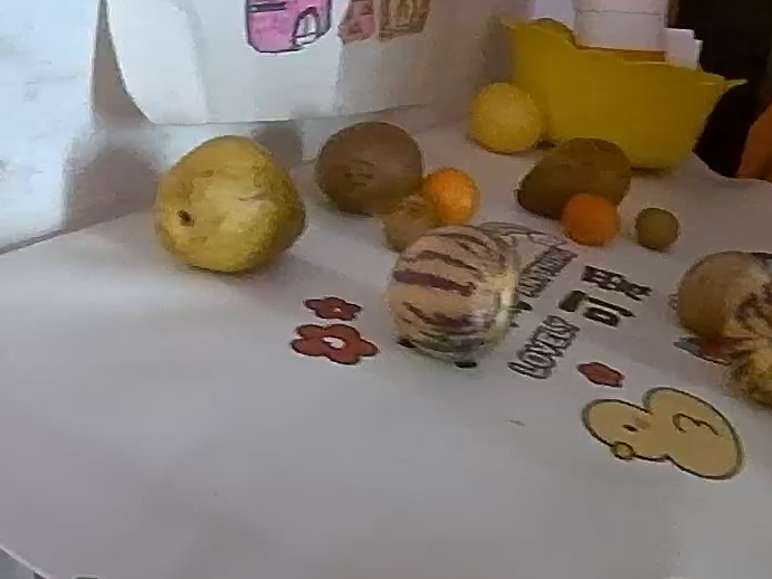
(1) Using a heat-style depth colormap where near is light and far is dark, would the yellow-green guava at <226, 205> or the lemon at <505, 117> be the darker patch? Answer the yellow-green guava at <226, 205> or the lemon at <505, 117>. Answer in JSON.
Solution: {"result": "the lemon"}
(2) Discarding the one that sits higher in the picture, which of the yellow-green guava at <226, 205> or the lemon at <505, 117> is kept? Answer in JSON.
Solution: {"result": "the yellow-green guava"}
(3) Poking the yellow-green guava at <226, 205> so it drifts away from the lemon at <505, 117>: right or left side, as the camera sees it? Answer in JSON.
Solution: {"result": "right"}
(4) If the camera photo were rotated 180 degrees, which side of the lemon at <505, 117> would the yellow-green guava at <226, 205> appear on: left or right? Answer in JSON.
Solution: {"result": "right"}
